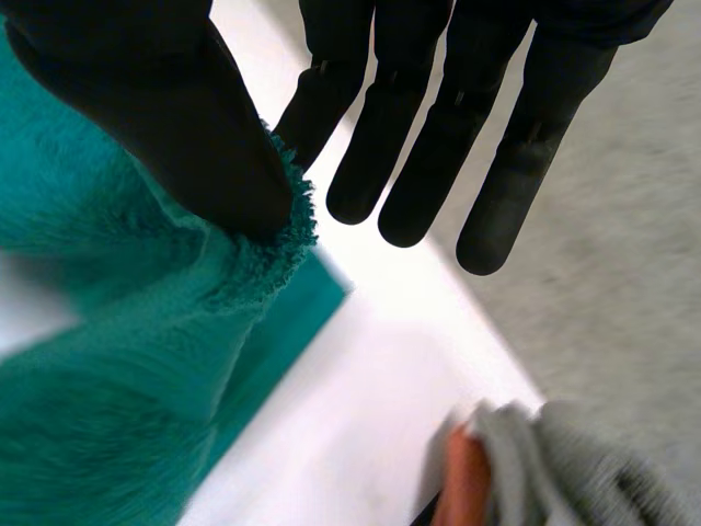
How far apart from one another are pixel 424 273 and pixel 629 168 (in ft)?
0.891

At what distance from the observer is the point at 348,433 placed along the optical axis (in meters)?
0.318

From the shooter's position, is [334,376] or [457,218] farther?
[457,218]

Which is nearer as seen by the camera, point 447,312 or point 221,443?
point 221,443

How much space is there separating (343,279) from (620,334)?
387mm

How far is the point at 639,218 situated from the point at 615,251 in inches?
1.86

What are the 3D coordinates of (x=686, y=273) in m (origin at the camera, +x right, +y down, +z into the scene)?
(0.401, 0.017, 0.504)

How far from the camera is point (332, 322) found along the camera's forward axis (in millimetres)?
377

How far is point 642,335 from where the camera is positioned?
542mm

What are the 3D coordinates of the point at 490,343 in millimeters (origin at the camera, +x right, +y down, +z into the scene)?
(199, 116, 596)

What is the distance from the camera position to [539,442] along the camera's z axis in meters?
0.299

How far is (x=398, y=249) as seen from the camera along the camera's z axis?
1.833 ft

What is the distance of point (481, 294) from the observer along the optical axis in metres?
0.631

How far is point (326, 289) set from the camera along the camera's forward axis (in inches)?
15.69

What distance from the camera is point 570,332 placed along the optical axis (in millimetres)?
583

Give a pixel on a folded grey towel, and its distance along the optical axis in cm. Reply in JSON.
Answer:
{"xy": [592, 460], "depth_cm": 23.5}

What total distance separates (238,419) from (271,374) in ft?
0.138

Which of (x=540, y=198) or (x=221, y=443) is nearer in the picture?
(x=221, y=443)

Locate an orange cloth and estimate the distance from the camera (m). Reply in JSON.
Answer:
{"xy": [467, 488], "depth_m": 0.283}
